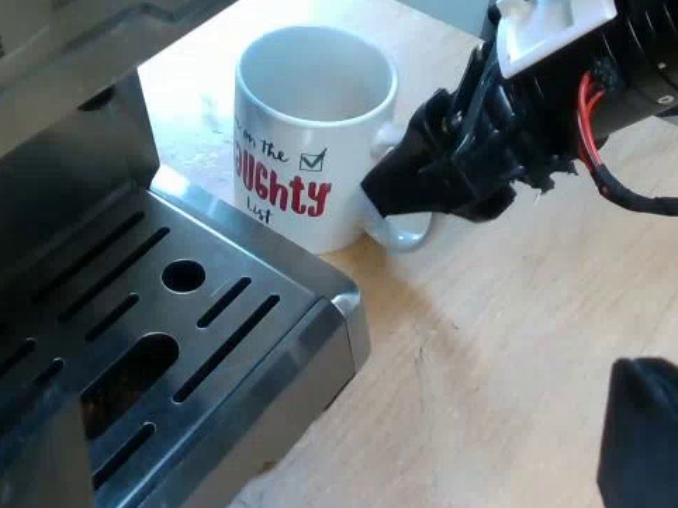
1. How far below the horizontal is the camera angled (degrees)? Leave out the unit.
48
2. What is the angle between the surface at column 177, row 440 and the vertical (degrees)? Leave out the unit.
86
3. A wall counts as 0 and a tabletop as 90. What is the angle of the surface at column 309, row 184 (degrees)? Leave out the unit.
2
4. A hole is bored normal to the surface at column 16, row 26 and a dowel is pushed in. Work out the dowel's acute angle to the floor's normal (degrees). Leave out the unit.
88
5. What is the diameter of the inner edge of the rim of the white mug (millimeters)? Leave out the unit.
78
